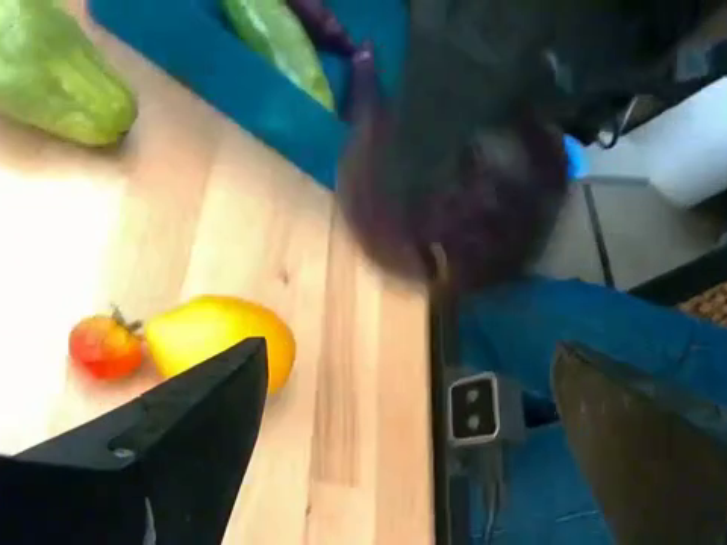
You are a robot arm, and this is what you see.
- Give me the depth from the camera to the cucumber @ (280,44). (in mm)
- 378 millimeters, roughly.
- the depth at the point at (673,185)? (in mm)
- Estimated at 2334 millimeters.
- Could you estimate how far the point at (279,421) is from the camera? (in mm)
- About 293 millimeters.
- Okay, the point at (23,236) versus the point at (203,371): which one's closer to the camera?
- The point at (203,371) is closer.
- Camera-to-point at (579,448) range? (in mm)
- 92 millimeters.
